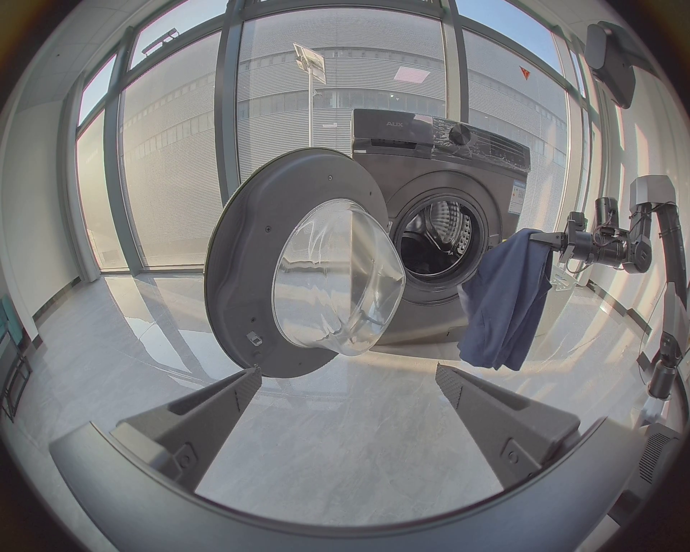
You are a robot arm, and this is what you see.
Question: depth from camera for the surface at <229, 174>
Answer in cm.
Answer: Approximately 100.7 cm.

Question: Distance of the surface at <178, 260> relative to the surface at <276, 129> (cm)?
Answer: Around 130.0 cm, point to point.

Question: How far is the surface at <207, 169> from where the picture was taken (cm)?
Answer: The camera is 94.3 cm from the surface at <207, 169>.

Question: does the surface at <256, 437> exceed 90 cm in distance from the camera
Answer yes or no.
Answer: no

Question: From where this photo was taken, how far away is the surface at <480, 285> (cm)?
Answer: Estimated at 41.2 cm.

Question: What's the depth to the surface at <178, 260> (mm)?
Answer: 1255 mm, roughly.

